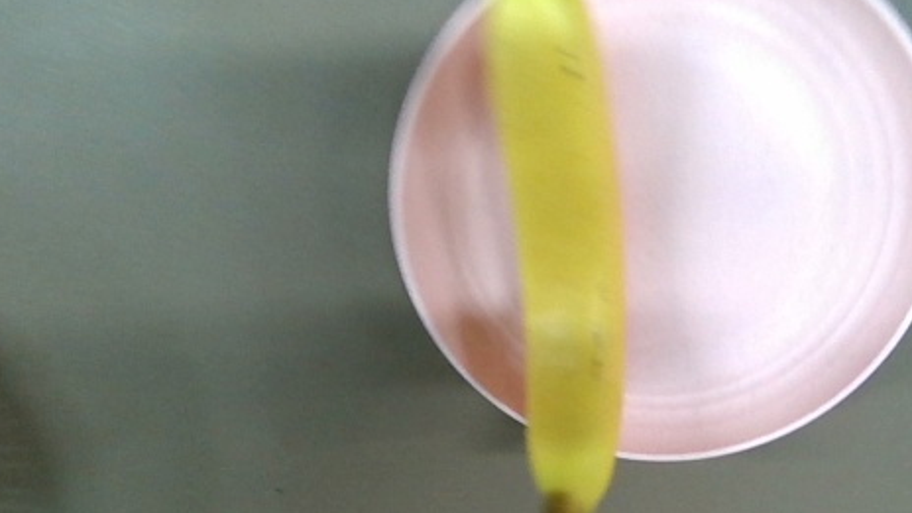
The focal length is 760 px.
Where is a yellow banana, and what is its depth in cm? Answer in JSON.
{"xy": [545, 73], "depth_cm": 25.6}
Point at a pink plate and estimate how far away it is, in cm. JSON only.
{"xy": [781, 118], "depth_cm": 27.1}
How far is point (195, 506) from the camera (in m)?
0.385
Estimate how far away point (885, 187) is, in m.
0.271
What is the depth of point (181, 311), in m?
0.344
